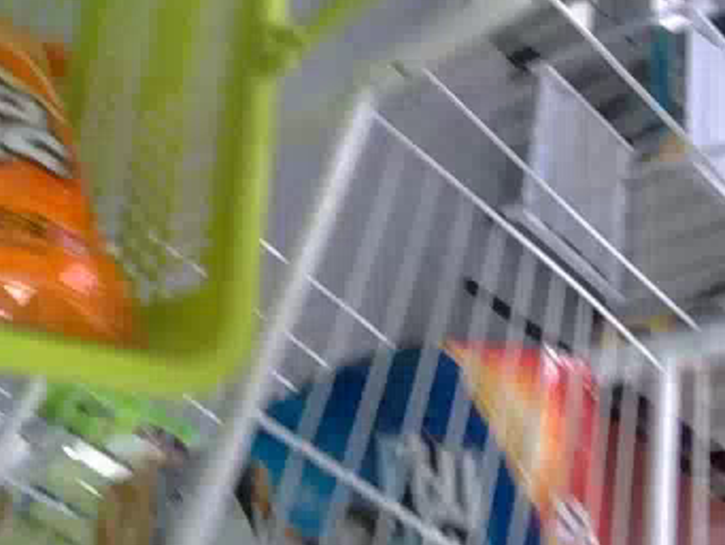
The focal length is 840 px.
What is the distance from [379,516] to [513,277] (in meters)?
1.684

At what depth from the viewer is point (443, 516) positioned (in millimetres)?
416

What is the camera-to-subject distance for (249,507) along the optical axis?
47.5cm

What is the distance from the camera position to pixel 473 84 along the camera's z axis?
221.4 centimetres

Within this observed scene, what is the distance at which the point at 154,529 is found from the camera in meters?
0.495

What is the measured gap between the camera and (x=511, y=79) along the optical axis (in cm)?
232.0

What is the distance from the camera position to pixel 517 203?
2.174 m

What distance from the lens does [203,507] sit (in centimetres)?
29.5

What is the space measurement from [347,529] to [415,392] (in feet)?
0.248

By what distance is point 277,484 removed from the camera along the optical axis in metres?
0.471

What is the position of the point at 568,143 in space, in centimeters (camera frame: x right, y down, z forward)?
(53.0, -33.7, 219.4)

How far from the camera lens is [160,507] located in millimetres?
506

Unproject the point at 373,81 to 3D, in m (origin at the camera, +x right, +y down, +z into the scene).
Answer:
(0.005, -0.092, 0.401)

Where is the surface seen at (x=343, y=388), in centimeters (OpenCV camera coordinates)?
(-1.2, 6.5, 49.0)
